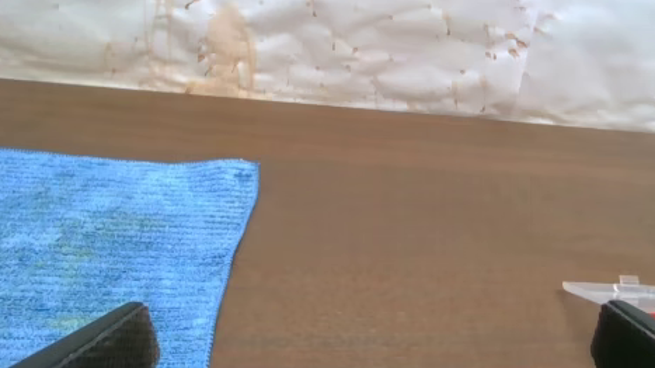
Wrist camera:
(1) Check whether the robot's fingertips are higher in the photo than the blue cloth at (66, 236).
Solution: No.
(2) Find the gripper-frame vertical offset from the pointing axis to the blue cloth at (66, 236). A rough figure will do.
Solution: Down 13 centimetres.
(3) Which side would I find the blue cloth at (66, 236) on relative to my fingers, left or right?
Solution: Left.
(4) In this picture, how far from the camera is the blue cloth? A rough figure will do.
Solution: Roughly 34 centimetres.
